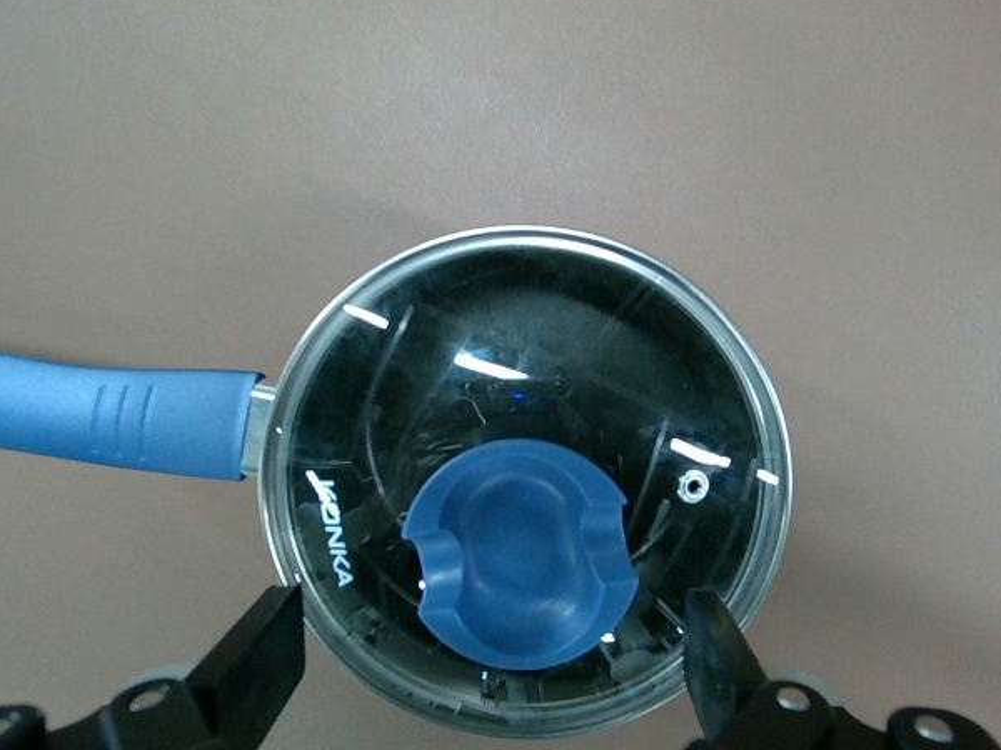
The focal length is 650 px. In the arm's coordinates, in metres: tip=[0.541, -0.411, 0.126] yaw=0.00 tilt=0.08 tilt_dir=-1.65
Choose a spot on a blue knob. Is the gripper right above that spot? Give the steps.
Blue knob: pixel (519, 569)
Spot straight below the gripper: (498, 589)
Offset right in the picture ≈ 0.005 m
Offset up in the picture ≈ 0.004 m
Picture right, in the arm's axes = (cos(yaw), sin(yaw)) = (cos(0.00), sin(0.00)) = (1.000, 0.000)
Picture up, in the arm's axes = (-sin(yaw), cos(yaw)) = (0.000, 1.000)
Move = offset right × picture right + offset up × picture up = 0.005 × (1.000, 0.000) + 0.004 × (0.000, 1.000) = (0.005, 0.004) m
Target = tip + move = (0.541, -0.411) + (0.005, 0.004) = (0.546, -0.407) m
Length of the move = √(0.005² + 0.004²) = 0.006 m
Lined up (within 0.02 m)? 0.006 < 0.02, so yes
